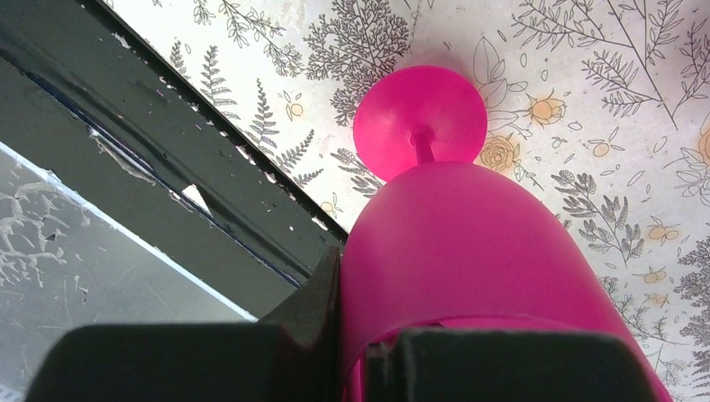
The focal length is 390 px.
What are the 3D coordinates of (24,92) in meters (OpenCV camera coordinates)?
(-0.199, -0.065, 0.232)

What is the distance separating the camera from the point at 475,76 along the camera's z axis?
216 mm

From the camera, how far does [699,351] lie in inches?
13.66

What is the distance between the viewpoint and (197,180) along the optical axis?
0.267 meters

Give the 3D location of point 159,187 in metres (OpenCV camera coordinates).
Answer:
(-0.135, -0.009, 0.268)

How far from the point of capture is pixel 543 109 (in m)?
0.225

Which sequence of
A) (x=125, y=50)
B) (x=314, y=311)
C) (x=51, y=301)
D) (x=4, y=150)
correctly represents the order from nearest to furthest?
1. (x=314, y=311)
2. (x=125, y=50)
3. (x=4, y=150)
4. (x=51, y=301)

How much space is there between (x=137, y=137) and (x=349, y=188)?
14.1cm

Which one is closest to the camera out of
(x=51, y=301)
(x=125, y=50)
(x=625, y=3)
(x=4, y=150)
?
(x=625, y=3)

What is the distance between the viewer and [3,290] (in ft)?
1.126

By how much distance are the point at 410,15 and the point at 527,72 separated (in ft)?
0.236

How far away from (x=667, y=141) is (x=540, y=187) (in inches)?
2.96

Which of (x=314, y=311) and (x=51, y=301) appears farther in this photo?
(x=51, y=301)

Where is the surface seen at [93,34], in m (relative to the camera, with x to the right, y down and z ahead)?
(-0.145, -0.092, 0.213)

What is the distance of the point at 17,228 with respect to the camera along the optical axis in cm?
29.8

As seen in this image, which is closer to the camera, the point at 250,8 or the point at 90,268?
the point at 250,8

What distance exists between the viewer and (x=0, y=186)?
274 mm

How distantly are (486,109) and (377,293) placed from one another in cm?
17.2

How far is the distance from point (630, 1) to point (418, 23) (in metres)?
0.104

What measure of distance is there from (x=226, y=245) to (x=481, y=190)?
23.4cm

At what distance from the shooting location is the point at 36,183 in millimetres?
271

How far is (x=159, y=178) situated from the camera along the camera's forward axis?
265mm

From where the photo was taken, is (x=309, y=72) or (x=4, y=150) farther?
(x=4, y=150)
